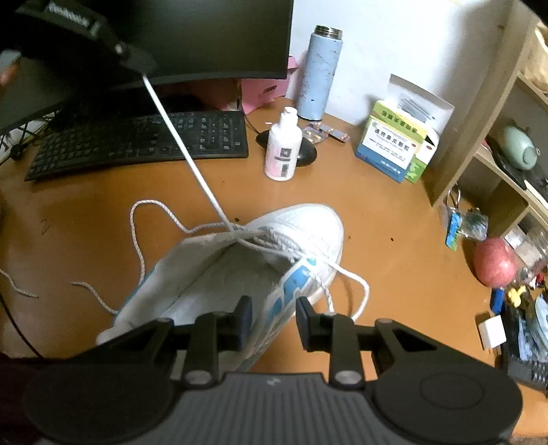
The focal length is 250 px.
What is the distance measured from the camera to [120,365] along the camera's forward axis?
0.05 meters

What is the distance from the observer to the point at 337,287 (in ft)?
0.93

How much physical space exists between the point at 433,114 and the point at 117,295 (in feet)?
1.92

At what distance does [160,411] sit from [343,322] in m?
0.07

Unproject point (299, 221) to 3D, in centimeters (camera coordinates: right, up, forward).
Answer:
(2.5, 2.0, 25.2)

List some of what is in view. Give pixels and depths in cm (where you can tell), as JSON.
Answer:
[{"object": "medicine box", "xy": [393, 147], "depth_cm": 38.8}, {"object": "wooden shelf", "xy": [480, 102]}, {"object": "white bottle", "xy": [282, 150], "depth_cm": 33.1}, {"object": "mouse", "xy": [308, 156], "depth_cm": 39.3}, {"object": "blue flask", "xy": [320, 71], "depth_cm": 42.0}, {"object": "orange desk", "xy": [376, 219], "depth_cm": 35.9}]

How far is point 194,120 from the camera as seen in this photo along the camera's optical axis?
1.341 feet

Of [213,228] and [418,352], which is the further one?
[213,228]

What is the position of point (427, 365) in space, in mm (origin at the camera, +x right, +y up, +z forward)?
(42, -34, 54)

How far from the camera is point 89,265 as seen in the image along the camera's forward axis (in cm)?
25.2

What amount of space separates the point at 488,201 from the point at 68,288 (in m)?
0.77

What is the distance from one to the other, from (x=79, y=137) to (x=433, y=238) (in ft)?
2.16

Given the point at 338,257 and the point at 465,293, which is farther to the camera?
the point at 465,293

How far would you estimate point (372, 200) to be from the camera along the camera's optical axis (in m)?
0.38

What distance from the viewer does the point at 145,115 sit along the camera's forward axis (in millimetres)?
425

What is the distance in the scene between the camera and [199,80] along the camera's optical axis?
0.34 meters

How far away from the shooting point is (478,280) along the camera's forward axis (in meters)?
0.32

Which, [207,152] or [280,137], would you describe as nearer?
[280,137]
